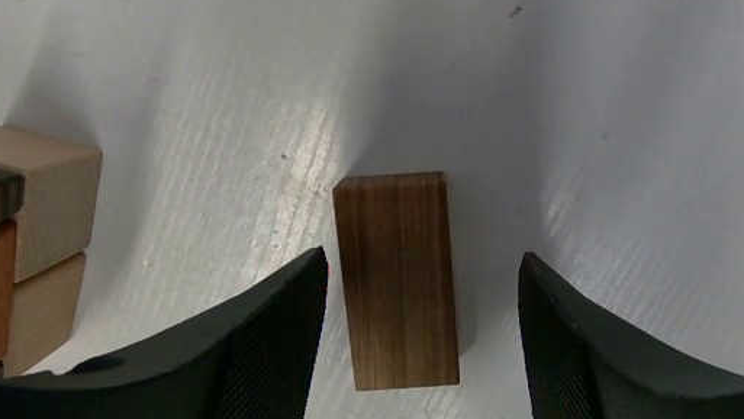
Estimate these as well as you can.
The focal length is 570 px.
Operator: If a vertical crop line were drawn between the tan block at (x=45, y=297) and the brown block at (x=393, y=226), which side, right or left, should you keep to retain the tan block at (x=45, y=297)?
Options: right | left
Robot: left
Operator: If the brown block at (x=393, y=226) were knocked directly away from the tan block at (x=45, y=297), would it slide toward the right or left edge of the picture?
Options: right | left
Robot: right
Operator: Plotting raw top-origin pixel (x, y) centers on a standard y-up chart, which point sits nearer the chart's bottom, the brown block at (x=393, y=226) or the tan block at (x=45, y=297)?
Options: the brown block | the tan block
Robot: the brown block
